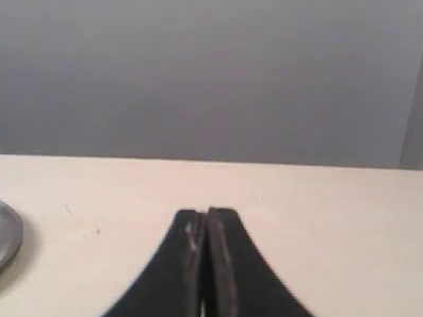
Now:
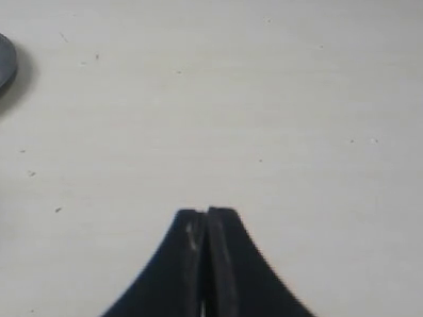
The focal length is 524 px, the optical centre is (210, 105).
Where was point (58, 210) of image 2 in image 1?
out of view
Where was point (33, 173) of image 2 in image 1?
out of view
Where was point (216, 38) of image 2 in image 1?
hidden
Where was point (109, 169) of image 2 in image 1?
out of view
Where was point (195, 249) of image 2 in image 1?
on the gripper
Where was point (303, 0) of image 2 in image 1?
[294, 176]
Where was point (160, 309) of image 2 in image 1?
on the gripper
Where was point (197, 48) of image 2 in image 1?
hidden
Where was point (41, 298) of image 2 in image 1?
out of view
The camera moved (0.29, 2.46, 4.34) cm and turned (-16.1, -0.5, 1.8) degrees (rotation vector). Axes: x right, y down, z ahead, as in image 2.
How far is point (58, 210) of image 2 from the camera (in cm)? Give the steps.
In image 1: out of view, so can't triangulate
Depth ≈ 35.2 cm
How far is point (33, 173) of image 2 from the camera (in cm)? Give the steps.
In image 1: out of view, so can't triangulate
Depth ≈ 37.9 cm
